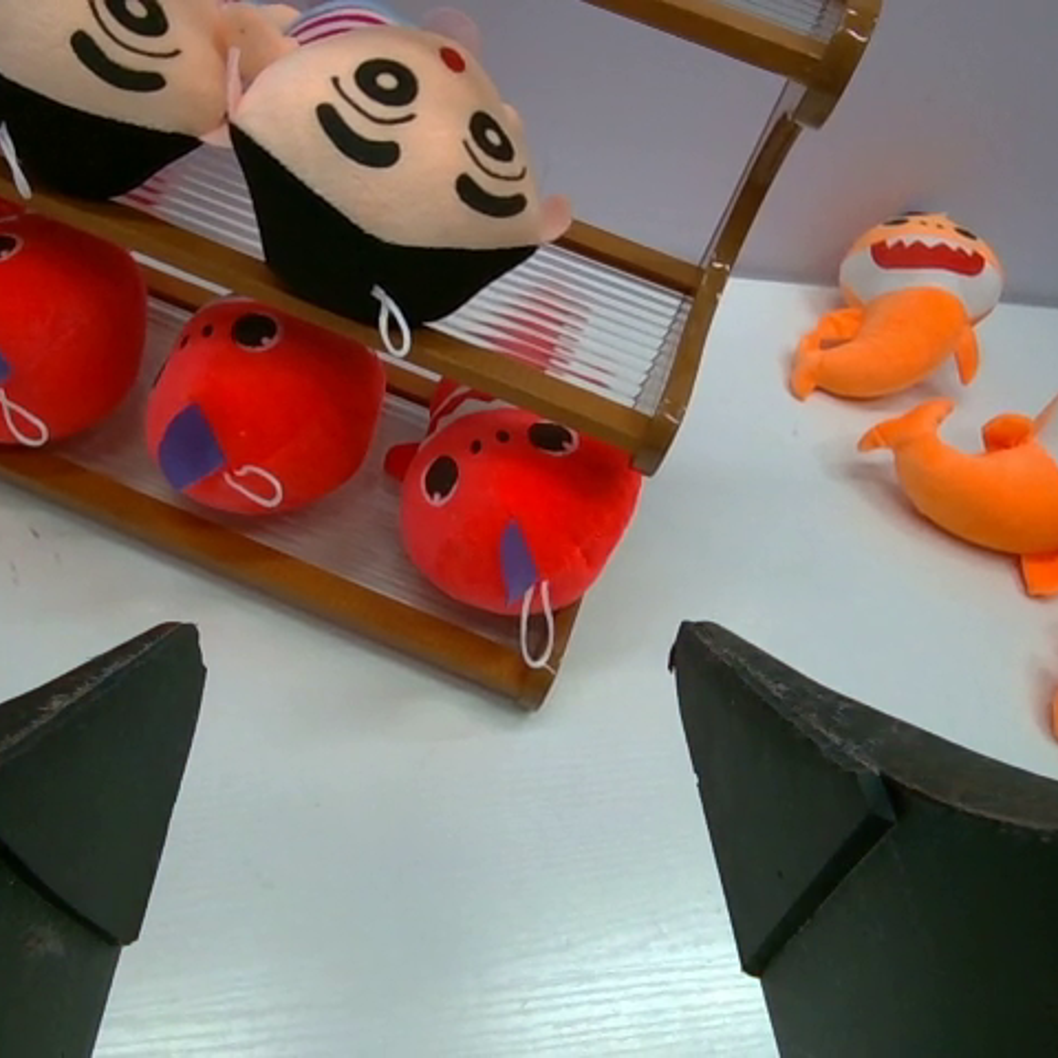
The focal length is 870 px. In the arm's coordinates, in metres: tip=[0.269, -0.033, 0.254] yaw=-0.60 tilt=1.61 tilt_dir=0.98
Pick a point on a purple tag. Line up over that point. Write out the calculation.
Purple tag: pixel (516, 560)
Going straight down, the gripper lands at: (330, 1000)
Error right in the image ≈ 0.055 m
Error up in the image ≈ 0.148 m
Image right, in the arm's axes = (cos(yaw), sin(yaw)) = (cos(-0.60), sin(-0.60)) = (0.825, -0.565)
Image up, in the arm's axes = (-sin(yaw), cos(yaw)) = (0.565, 0.825)
Move = error right · image right + error up · image up = 0.055 · (0.825, -0.565) + 0.148 · (0.565, 0.825) = (0.129, 0.091) m
Goal = tip + move = (0.269, -0.033) + (0.129, 0.091) = (0.398, 0.058) m
Distance to move = √(0.129² + 0.091²) = 0.158 m
Lined up already (within 0.02 m)? 0.158 ≥ 0.02, so no
